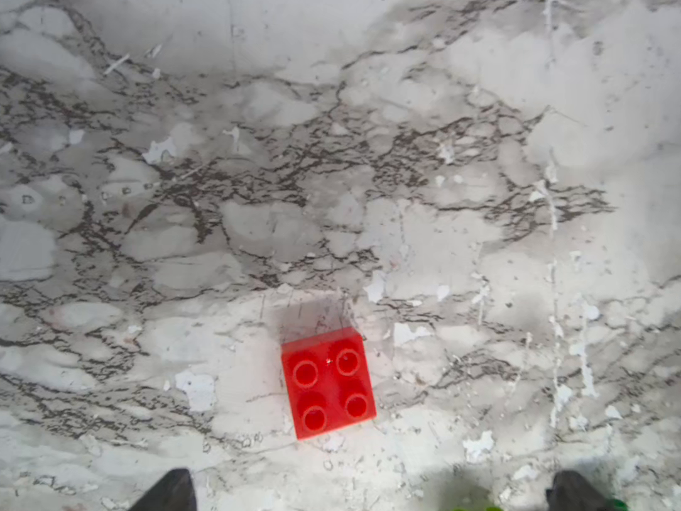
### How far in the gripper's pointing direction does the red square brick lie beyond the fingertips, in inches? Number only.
2.3

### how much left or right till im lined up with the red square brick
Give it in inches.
left: 0.6

